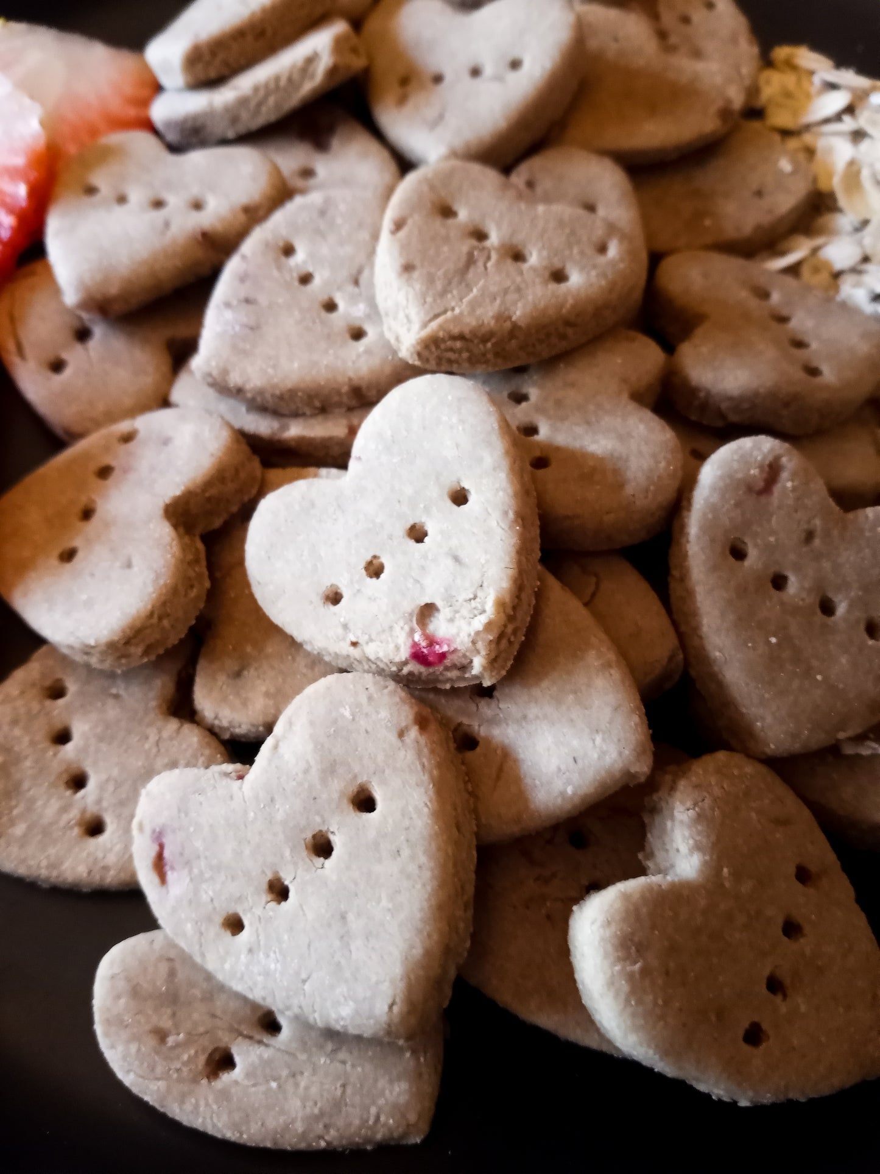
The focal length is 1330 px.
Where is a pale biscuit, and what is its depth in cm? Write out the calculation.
Location: (324, 863)
Opposite edges: (296, 701), (352, 1032)
Apparent span = √((352 − 296)² + (1032 − 701)²) = 336 px
True span ≈ 4.7 cm
Distance = focal length × true span / apparent span = 1330 × 4.7 / 336 = 18.6 cm
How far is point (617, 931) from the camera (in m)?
0.179
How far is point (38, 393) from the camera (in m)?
0.241
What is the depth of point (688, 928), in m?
0.183
